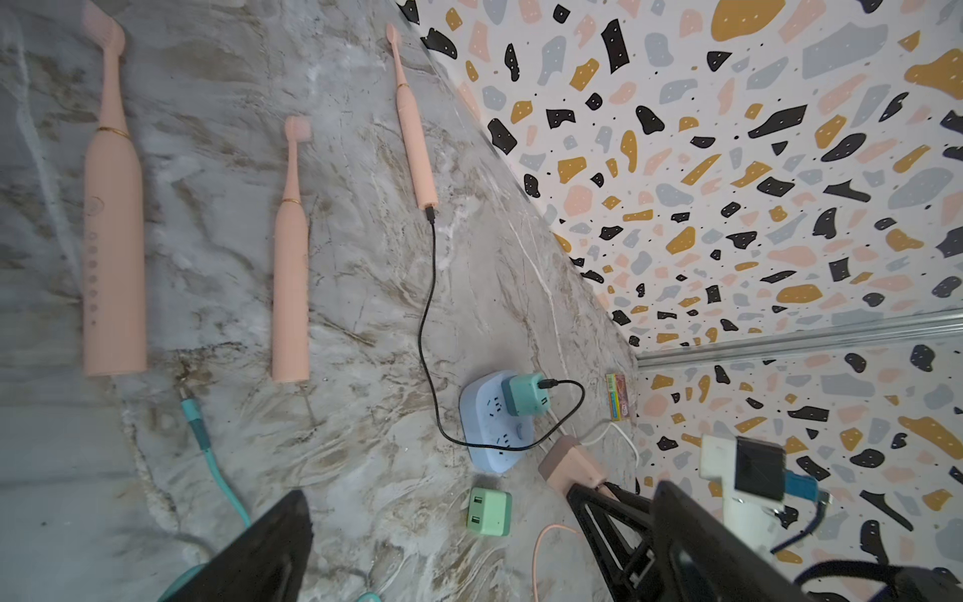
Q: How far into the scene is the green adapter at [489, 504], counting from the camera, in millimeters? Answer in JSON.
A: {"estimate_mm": 361}
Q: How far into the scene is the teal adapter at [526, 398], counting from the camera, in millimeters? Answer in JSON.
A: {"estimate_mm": 381}
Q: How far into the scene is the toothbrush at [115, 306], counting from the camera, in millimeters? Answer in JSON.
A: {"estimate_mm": 187}
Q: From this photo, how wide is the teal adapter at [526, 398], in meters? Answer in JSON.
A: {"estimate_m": 0.049}
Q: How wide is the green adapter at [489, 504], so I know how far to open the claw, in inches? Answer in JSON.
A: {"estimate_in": 1.9}
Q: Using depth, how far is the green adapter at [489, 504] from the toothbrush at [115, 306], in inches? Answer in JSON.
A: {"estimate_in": 13.3}
